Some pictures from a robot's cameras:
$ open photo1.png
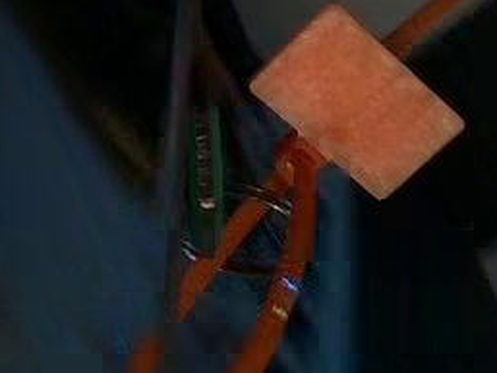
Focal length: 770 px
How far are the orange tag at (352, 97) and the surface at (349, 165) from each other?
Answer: From the orange tag at (352, 97) to the surface at (349, 165) it is 0.7 inches.
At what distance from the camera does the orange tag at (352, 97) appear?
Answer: The depth of the orange tag at (352, 97) is 7.8 inches.
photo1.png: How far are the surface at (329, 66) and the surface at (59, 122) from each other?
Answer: The 3D distance between the surface at (329, 66) and the surface at (59, 122) comes to 2.7 inches.
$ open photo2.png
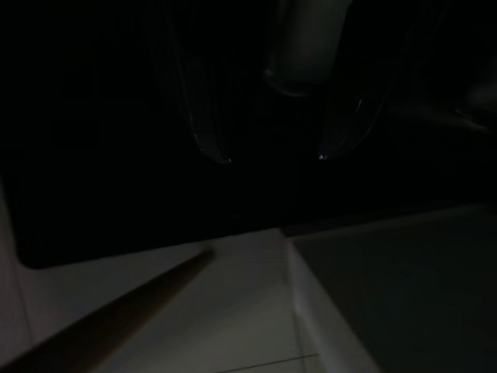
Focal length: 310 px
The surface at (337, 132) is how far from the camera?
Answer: Looking through the camera, the surface at (337, 132) is about 3.6 inches away.
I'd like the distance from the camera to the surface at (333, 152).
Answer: Looking through the camera, the surface at (333, 152) is about 4.0 inches away.
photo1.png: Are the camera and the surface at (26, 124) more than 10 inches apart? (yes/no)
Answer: no
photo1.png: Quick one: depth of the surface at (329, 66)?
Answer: The camera sees the surface at (329, 66) at a depth of 7.8 inches.
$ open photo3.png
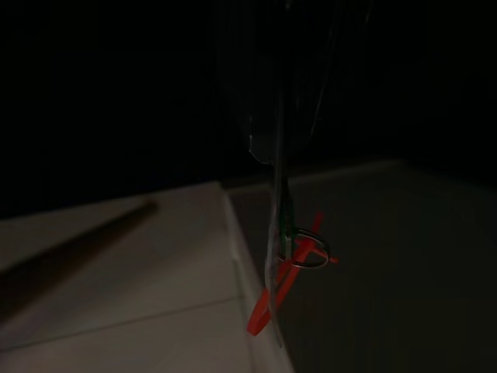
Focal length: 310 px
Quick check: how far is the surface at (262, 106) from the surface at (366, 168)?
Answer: Between the surface at (262, 106) and the surface at (366, 168), the distance is 29.9 inches.
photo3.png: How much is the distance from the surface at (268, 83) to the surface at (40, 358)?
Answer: Going straight from the surface at (268, 83) to the surface at (40, 358) covers 40.9 inches.
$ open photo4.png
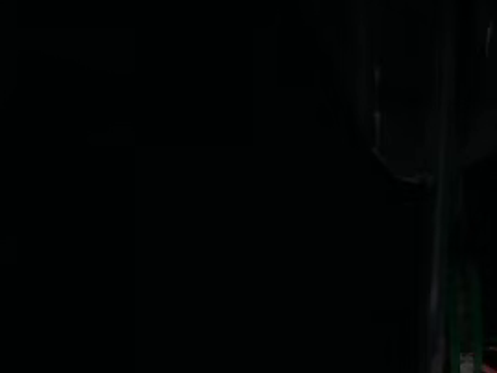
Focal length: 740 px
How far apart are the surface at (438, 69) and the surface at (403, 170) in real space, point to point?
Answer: In the real scene, the surface at (438, 69) and the surface at (403, 170) are separated by 0.7 inches, point to point.
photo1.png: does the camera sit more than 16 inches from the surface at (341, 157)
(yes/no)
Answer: no
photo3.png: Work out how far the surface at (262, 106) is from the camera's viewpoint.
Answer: The photo places the surface at (262, 106) at a depth of 2.9 inches.
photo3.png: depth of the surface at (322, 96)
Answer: Relative to the camera, the surface at (322, 96) sits at a depth of 2.7 inches.
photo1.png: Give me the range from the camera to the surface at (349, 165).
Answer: Relative to the camera, the surface at (349, 165) sits at a depth of 7.9 inches.
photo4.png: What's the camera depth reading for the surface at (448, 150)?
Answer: The camera's distance to the surface at (448, 150) comes out to 3.2 inches.
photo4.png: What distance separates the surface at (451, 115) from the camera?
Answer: The surface at (451, 115) is at a depth of 3.0 inches.
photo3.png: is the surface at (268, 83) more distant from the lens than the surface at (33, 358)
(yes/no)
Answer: no
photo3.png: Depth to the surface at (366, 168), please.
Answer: The surface at (366, 168) sits 30.4 inches from the camera.
